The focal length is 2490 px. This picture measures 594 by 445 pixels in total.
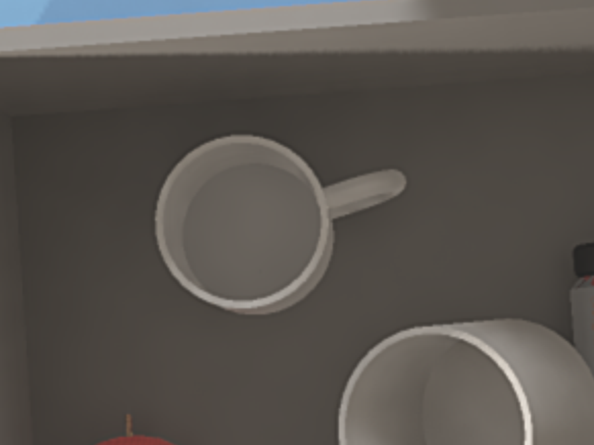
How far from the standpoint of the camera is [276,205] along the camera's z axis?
116.7 centimetres

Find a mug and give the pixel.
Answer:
(466, 427)

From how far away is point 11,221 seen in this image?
115.3cm

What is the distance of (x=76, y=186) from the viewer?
3.856 ft

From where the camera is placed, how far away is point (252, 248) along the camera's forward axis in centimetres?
116.7

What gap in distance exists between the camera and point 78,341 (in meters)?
1.171

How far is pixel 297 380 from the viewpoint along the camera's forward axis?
1166 mm

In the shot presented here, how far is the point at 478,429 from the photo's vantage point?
1.132m

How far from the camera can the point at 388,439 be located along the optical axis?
1111 millimetres

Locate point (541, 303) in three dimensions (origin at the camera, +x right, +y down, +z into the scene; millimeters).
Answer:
(115, 38, 1164)
